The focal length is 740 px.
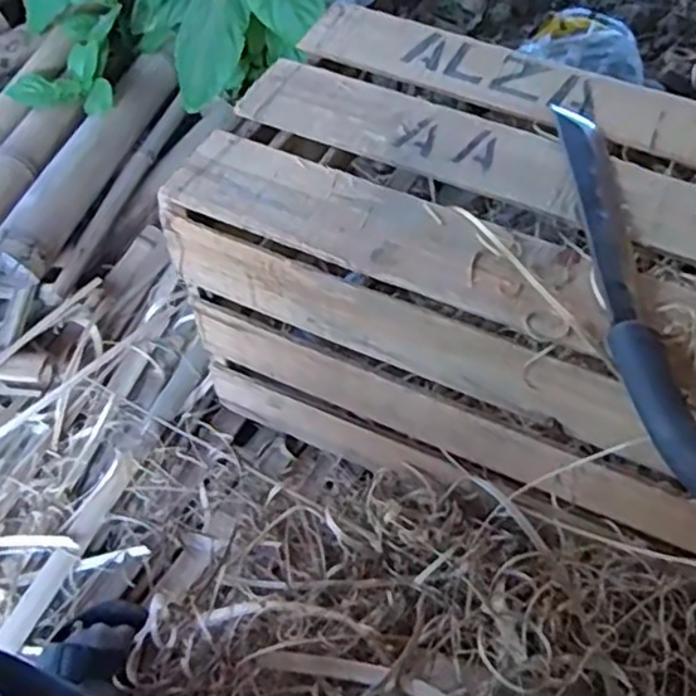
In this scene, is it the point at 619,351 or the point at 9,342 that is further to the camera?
the point at 9,342

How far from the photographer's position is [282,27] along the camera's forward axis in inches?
40.36

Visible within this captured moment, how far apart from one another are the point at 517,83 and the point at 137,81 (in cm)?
69.6

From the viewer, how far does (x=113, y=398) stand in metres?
0.913

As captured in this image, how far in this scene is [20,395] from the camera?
93.8 cm

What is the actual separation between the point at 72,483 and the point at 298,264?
436mm

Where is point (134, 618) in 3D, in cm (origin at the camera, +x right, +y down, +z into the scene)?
(-21.3, 26.9, 77.3)

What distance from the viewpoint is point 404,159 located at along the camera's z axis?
66.4 cm

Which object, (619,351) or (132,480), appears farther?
(132,480)

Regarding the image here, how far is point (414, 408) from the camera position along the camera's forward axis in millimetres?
719

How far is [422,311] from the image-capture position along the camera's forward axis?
602 mm

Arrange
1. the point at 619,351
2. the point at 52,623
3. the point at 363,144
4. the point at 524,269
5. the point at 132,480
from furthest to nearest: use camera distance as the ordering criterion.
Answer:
1. the point at 132,480
2. the point at 52,623
3. the point at 363,144
4. the point at 524,269
5. the point at 619,351

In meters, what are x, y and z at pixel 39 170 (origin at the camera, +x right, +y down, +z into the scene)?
(-0.435, -0.257, 1.057)

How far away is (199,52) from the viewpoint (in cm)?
108.5

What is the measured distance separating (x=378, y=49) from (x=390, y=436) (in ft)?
1.357

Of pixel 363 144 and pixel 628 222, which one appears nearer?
pixel 628 222

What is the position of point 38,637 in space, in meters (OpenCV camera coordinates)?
(-0.318, 0.295, 0.798)

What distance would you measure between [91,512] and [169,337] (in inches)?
9.74

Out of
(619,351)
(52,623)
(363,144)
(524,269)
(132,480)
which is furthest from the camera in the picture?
(132,480)

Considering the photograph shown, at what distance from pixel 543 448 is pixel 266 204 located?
326 mm

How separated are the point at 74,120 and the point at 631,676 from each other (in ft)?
3.394

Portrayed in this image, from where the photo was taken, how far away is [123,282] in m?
1.049

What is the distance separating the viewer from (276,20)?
3.358 ft
